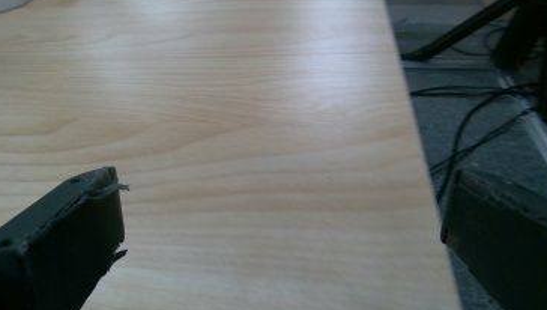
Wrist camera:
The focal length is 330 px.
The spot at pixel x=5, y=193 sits 6.2 in from the camera.
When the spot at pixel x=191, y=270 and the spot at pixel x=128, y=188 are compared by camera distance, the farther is the spot at pixel x=128, y=188.
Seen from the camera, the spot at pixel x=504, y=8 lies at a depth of 40.8 in.
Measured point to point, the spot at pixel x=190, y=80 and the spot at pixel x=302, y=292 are 5.9 in apart.
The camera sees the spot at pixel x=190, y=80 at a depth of 8.4 in.
